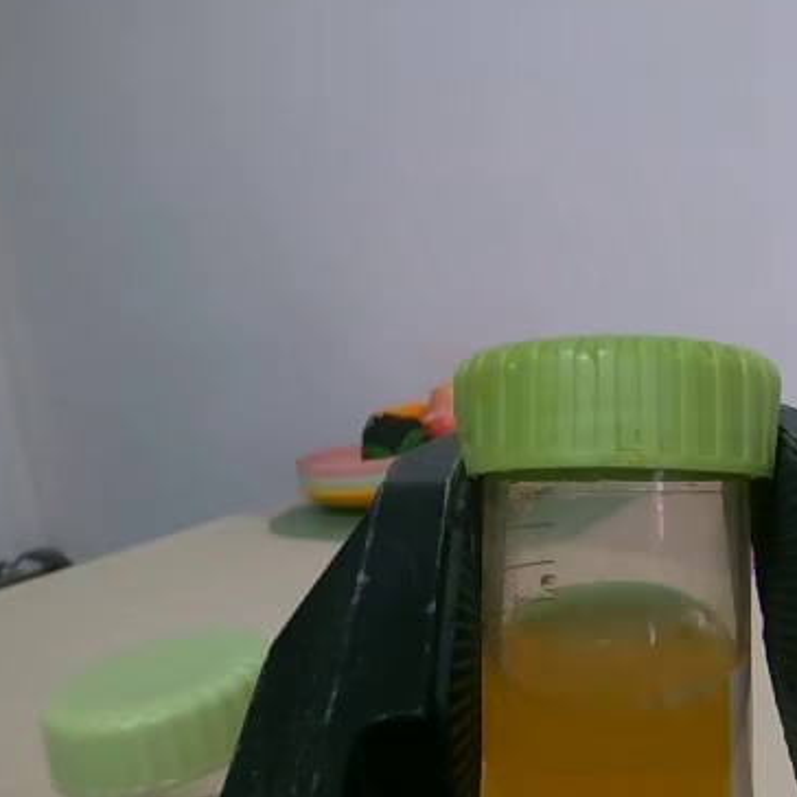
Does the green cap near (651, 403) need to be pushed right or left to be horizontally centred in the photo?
left
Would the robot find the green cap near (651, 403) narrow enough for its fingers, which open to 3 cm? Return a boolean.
true
